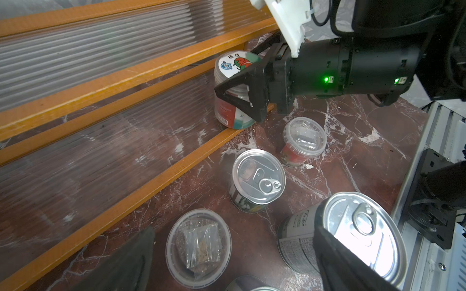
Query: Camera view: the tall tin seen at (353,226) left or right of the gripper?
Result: Right for the tall tin seen at (353,226).
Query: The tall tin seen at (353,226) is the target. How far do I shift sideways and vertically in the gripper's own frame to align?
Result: Move 11.4 cm right and 4.6 cm down.
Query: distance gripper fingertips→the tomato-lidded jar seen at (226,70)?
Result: That's about 19.8 cm.
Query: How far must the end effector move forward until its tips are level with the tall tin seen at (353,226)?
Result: Estimated 4.2 cm.
